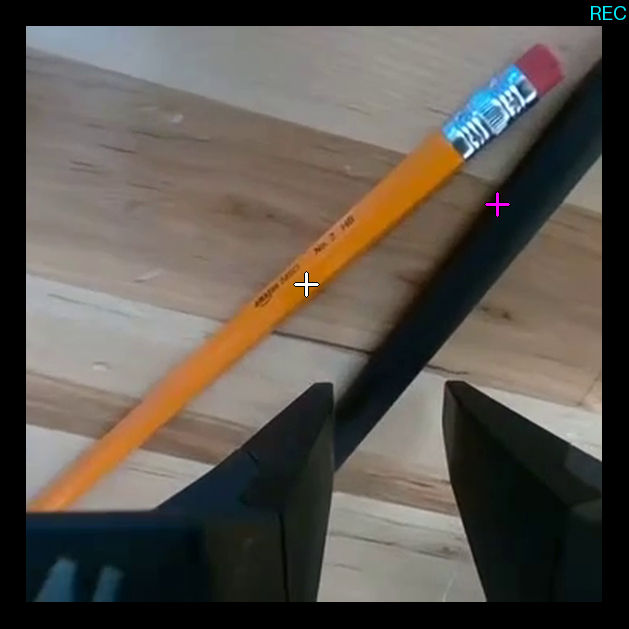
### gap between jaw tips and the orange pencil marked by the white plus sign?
Estimated at 0.031 m.

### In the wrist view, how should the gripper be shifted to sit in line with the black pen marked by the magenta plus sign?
The move is 0.017 m to the right and 0.042 m up.

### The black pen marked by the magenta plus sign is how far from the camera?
0.093 m or so.

